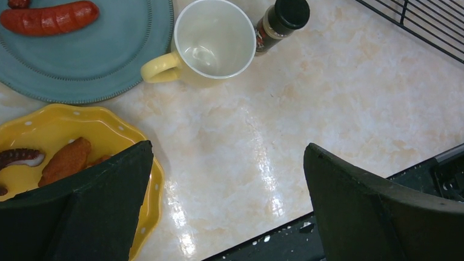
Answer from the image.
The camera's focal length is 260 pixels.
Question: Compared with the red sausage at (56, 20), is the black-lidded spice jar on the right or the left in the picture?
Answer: right

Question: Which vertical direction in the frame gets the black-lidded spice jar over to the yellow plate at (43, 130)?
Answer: down

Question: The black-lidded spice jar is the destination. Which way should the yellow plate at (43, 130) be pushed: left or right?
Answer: right

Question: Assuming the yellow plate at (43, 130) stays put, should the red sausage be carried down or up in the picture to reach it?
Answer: down

